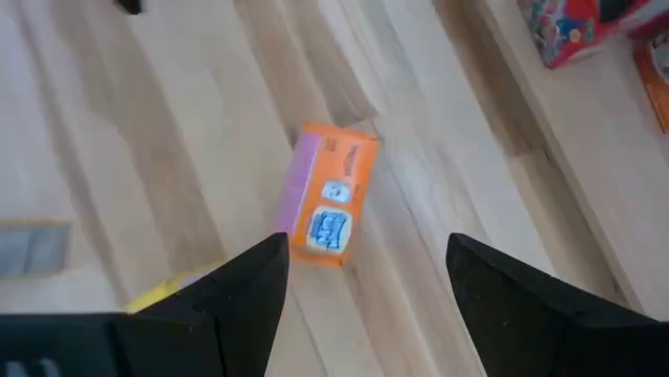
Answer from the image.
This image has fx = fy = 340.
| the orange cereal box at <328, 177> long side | 69 millimeters. |
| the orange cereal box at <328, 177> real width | 41 millimeters. |
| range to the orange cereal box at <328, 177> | 172 millimeters. |
